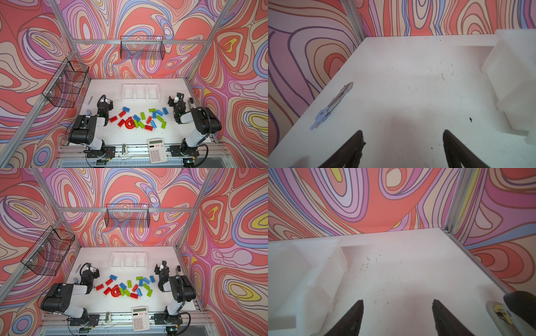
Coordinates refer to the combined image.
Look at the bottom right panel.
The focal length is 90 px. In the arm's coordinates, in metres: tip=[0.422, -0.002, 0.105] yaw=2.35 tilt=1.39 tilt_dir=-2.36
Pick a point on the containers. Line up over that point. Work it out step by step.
Containers: pixel (311, 269)
Where the gripper would land: (397, 335)
Error right in the image: about -0.228 m
Error up in the image: about 0.129 m
Image right, in the arm's axes = (cos(yaw), sin(yaw)) = (cos(2.35), sin(2.35)) = (-0.703, 0.711)
Image up, in the arm's axes = (-sin(yaw), cos(yaw)) = (-0.711, -0.703)
Move = error right * image right + error up * image up = -0.228 * (-0.703, 0.711) + 0.129 * (-0.711, -0.703) = (0.069, -0.253) m
Target = tip + move = (0.422, -0.002) + (0.069, -0.253) = (0.491, -0.255) m
Length of the move = sqrt(0.069^2 + (-0.253)^2) = 0.262 m
Already lined up (within 0.02 m)? 0.262 >= 0.02, so no
